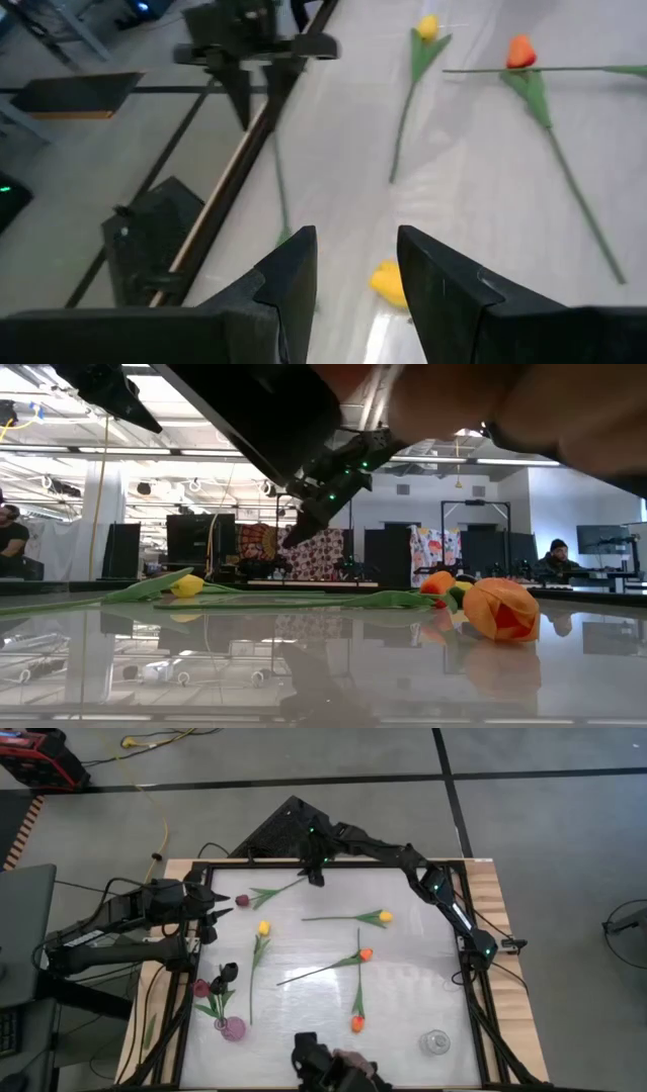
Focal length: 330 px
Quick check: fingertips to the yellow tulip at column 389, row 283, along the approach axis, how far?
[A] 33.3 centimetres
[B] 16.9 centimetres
B

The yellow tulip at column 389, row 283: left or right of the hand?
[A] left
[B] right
B

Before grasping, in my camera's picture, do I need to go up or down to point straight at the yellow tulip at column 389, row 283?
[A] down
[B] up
A

